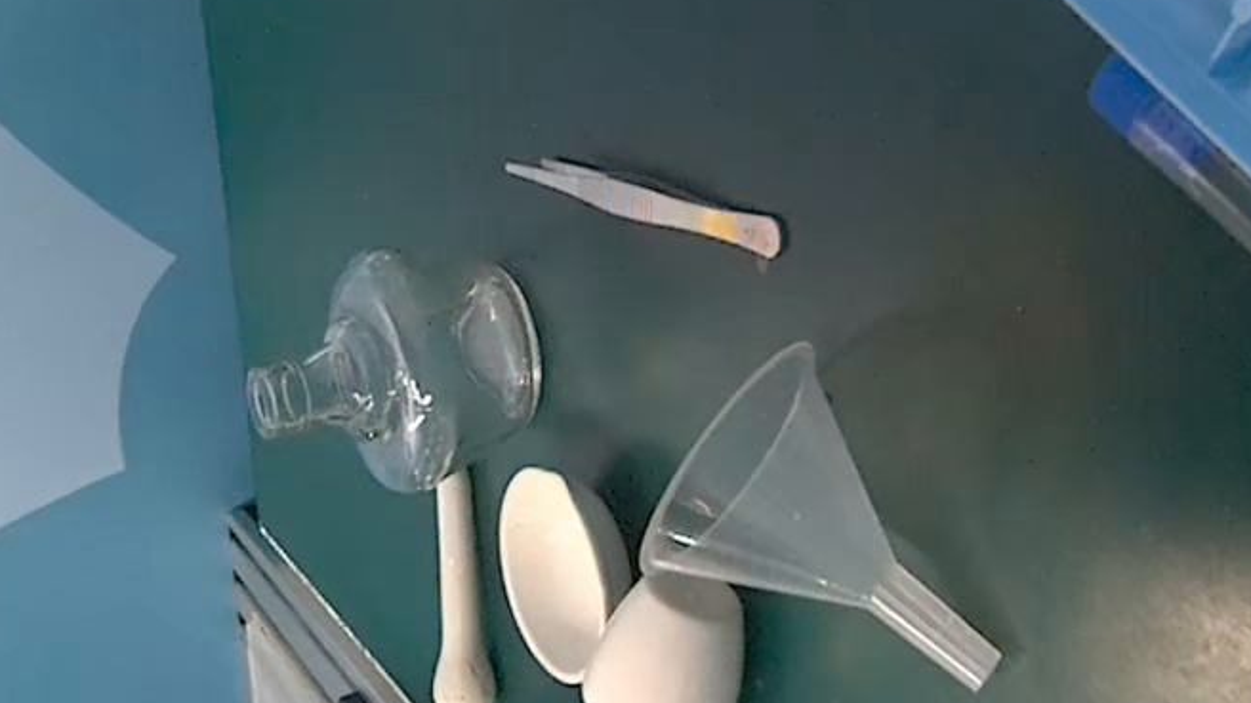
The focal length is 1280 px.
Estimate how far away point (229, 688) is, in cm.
86.8
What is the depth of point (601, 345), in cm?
40.5
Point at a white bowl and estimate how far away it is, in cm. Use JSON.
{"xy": [557, 534], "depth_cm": 42.0}
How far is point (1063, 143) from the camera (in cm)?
24.7
